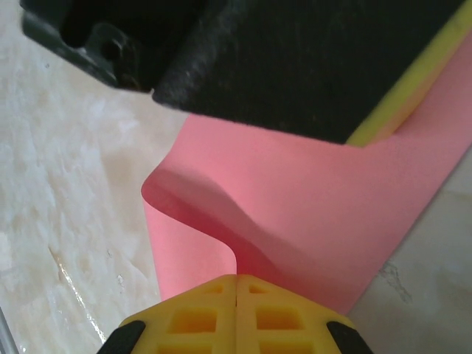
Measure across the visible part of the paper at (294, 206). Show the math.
Actual size: about 11.7 cm
Endpoints: (153, 247), (459, 159)
Apparent size = sqrt((459 - 153)^2 + (247 - 159)^2) = 318 px
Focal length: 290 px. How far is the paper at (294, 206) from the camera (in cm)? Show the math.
Depth = focal length * actual size / apparent size = 290 * 11.7 / 318 = 10.7 cm
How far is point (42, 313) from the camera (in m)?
0.19
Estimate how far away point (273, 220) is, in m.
0.10
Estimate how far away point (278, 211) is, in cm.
10.5
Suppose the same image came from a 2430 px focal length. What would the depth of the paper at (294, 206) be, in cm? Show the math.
Depth = focal length * actual size / apparent size = 2430 * 11.7 / 318 = 89.4 cm
